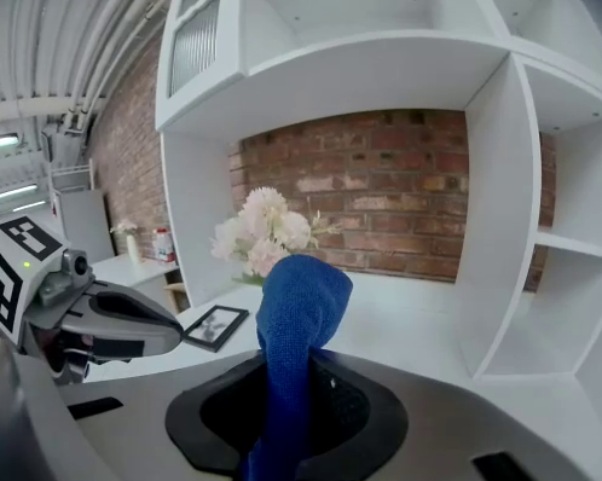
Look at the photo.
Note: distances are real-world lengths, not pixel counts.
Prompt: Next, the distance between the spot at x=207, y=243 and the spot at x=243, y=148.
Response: 0.376 metres

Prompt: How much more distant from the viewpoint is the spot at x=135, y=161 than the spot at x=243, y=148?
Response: 0.378 metres

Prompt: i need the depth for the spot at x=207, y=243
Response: 0.523 metres

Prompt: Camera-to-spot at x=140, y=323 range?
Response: 0.112 metres

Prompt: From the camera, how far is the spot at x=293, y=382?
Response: 0.074 metres

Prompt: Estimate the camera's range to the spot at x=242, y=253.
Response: 0.212 metres

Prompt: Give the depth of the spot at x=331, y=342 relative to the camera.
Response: 0.339 metres

